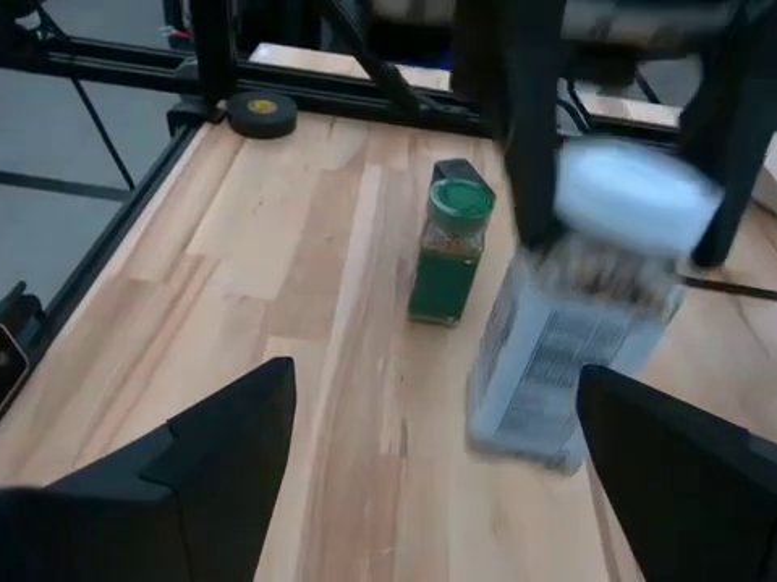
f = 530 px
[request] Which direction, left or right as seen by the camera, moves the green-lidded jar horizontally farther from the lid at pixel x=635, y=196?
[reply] Left
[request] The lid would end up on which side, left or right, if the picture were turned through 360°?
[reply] Right
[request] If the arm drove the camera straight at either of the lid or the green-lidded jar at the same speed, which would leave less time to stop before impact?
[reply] The lid
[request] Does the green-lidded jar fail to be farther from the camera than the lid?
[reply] No
